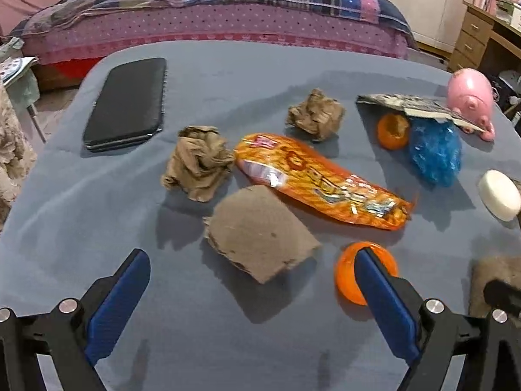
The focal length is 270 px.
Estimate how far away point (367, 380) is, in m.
0.106
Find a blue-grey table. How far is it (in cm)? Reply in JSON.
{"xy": [208, 357], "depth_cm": 11.7}
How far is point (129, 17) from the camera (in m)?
0.936
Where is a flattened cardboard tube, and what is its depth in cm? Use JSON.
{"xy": [259, 239], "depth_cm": 14.4}
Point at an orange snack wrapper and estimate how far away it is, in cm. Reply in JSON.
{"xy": [320, 181], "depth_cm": 19.4}
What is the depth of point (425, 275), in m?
0.147
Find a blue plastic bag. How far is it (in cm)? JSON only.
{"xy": [436, 151], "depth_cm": 17.5}
